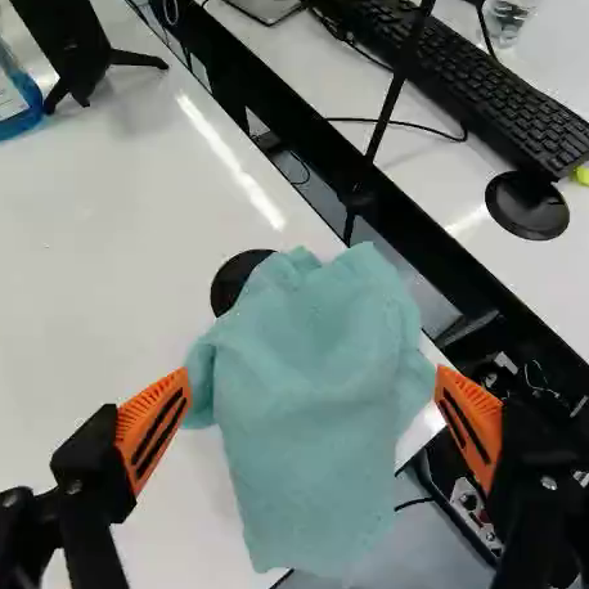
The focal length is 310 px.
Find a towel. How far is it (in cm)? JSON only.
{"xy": [314, 410], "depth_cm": 16.9}
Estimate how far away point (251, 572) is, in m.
0.202
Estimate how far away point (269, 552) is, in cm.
17.9
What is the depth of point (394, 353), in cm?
18.9
